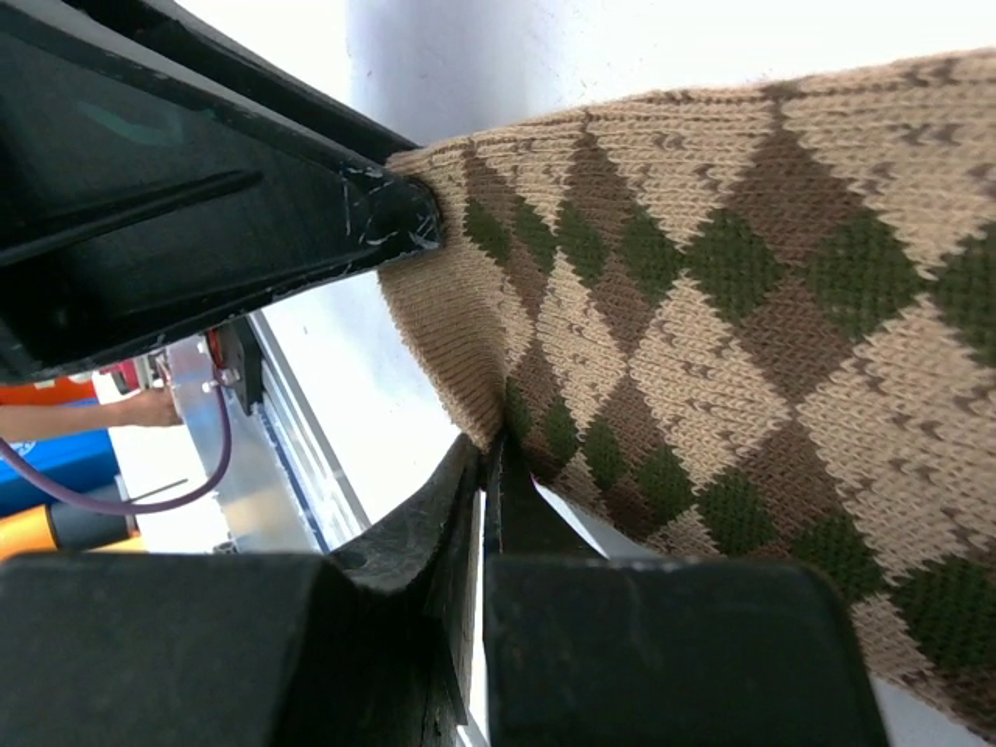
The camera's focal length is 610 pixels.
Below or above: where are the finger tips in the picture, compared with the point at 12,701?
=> above
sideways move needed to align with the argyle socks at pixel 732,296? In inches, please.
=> right: 1.4
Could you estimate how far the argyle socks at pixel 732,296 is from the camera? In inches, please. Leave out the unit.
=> 3.2
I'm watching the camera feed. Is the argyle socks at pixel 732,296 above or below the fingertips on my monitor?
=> above
